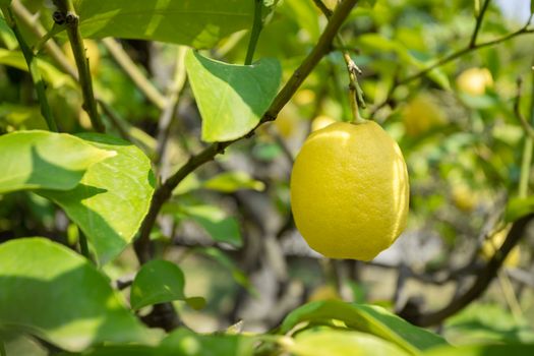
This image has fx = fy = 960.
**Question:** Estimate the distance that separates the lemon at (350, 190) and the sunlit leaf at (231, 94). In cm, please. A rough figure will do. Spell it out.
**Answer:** Eleven centimetres

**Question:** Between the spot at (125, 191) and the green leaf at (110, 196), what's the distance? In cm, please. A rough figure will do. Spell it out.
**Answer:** One centimetre

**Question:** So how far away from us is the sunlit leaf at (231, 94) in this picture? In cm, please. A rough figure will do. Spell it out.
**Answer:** Fifty-four centimetres

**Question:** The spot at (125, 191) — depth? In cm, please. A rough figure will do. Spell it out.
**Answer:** Fifty-five centimetres

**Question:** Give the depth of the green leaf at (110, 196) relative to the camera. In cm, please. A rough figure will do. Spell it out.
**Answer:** Fifty-four centimetres

